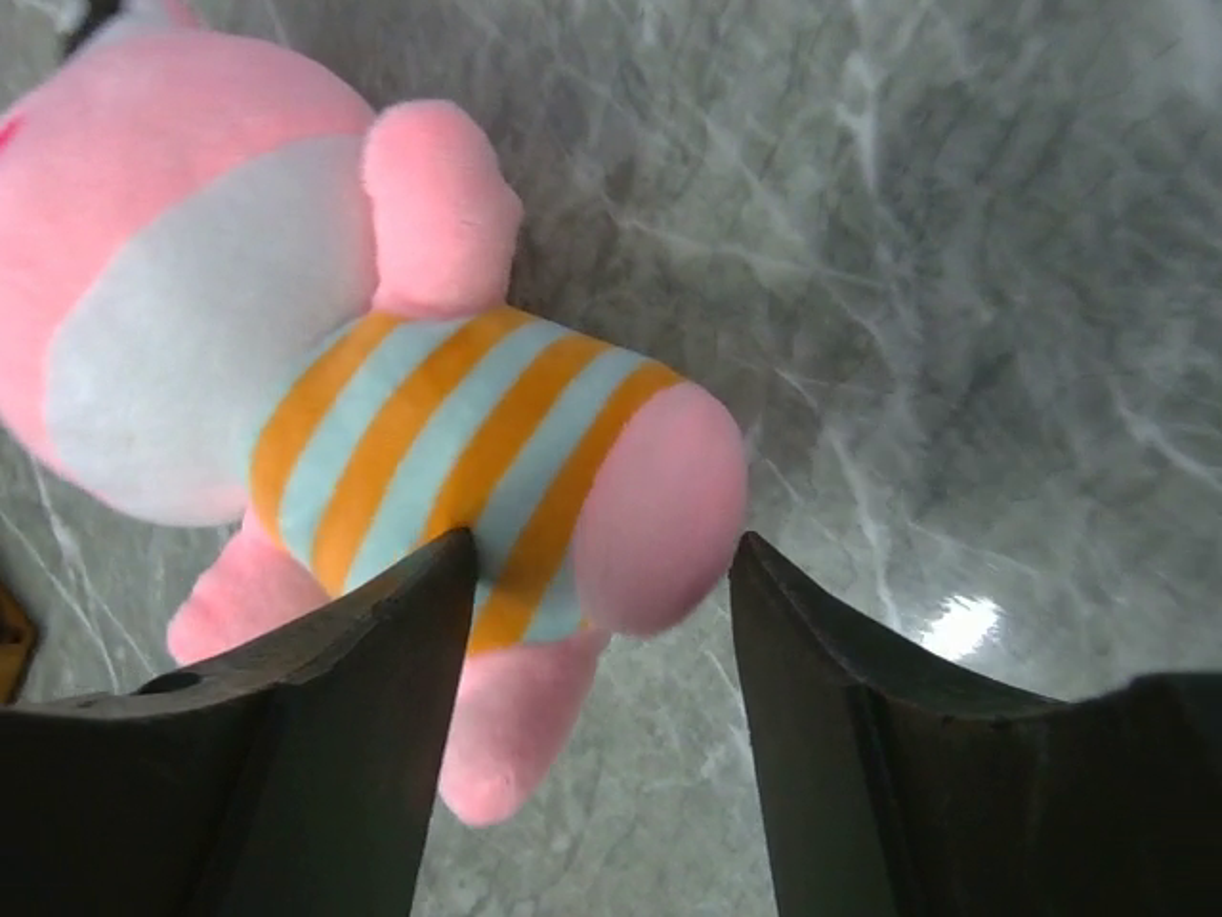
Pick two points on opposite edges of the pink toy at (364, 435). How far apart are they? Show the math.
True size ≈ 15.7 cm
Edge pixels: (52, 79), (587, 690)
Size in pixels = √((587 - 52)² + (690 - 79)²) = 812 px
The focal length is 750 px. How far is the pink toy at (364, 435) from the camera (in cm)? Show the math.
Depth = focal length × true size / size in pixels = 750 × 15.7 / 812 = 14.5 cm
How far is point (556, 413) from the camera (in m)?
0.14
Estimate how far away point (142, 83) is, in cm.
13.9
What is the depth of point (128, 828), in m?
0.05
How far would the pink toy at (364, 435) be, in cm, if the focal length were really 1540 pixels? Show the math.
Depth = focal length × true size / size in pixels = 1540 × 15.7 / 812 = 29.8 cm
